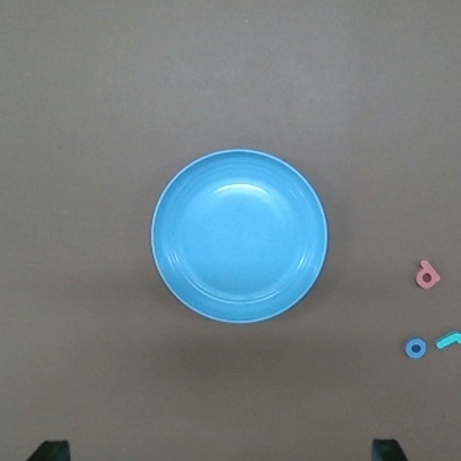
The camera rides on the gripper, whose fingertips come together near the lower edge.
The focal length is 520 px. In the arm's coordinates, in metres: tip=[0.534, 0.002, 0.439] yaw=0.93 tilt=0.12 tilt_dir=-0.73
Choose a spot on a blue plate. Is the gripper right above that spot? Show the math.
Blue plate: at (240, 224)
Where the gripper would land: (249, 231)
Error right in the image ≈ -0.010 m
Error up in the image ≈ 0.009 m
Image right, in the arm's axes = (cos(yaw), sin(yaw)) = (cos(0.93), sin(0.93)) = (0.598, 0.802)
Image up, in the arm's axes = (-sin(yaw), cos(yaw)) = (-0.802, 0.598)
Move = error right · image right + error up · image up = -0.010 · (0.598, 0.802) + 0.009 · (-0.802, 0.598) = (-0.013, -0.003) m
Goal = tip + move = (0.534, 0.002) + (-0.013, -0.003) = (0.521, -0.001) m
Distance to move = √((-0.013)² + (-0.003)²) = 0.013 m
Lined up (within 0.02 m)? 0.013 < 0.02, so yes
